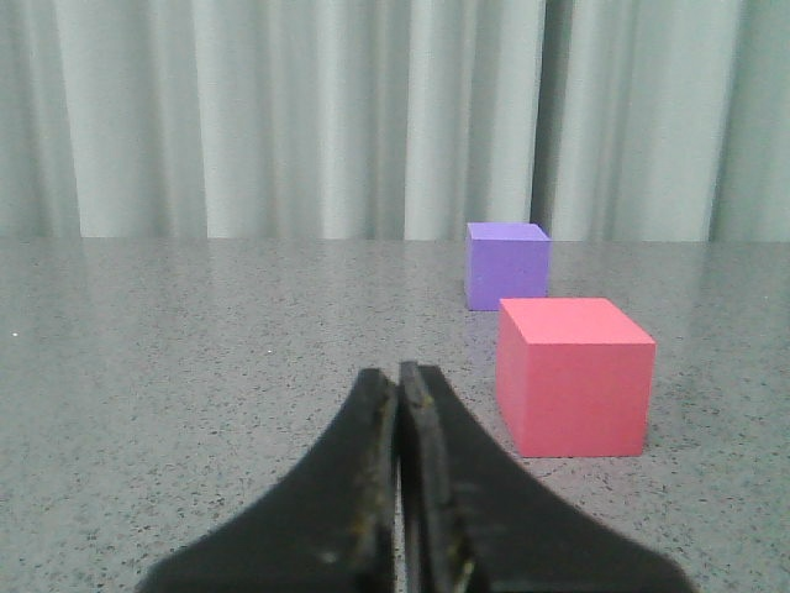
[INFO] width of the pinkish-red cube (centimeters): 8.1
